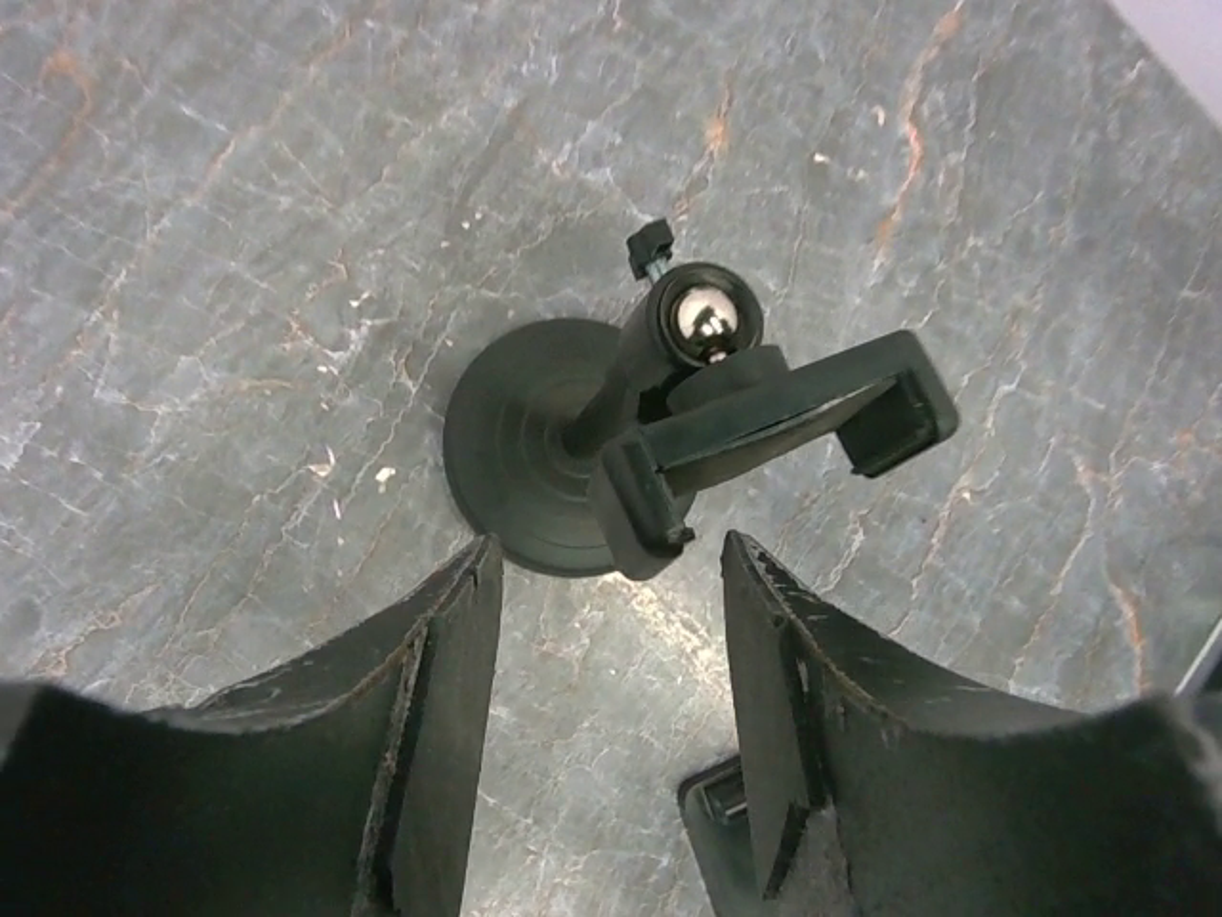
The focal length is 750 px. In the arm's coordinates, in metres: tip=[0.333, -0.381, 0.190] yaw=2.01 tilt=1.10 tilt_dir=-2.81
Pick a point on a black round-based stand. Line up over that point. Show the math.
Black round-based stand: at (520, 486)
Spot straight below the gripper: (614, 554)
Error right in the image ≈ -0.008 m
Error up in the image ≈ 0.041 m
Image right, in the arm's axes = (cos(yaw), sin(yaw)) = (cos(2.01), sin(2.01)) = (-0.425, 0.905)
Image up, in the arm's axes = (-sin(yaw), cos(yaw)) = (-0.905, -0.425)
Move = error right * image right + error up * image up = -0.008 * (-0.425, 0.905) + 0.041 * (-0.905, -0.425) = (-0.034, -0.025) m
Target = tip + move = (0.333, -0.381) + (-0.034, -0.025) = (0.299, -0.406) m
Length of the move = sqrt((-0.034)^2 + (-0.025)^2) = 0.042 m
Already lined up (within 0.02 m)? 0.042 >= 0.02, so no
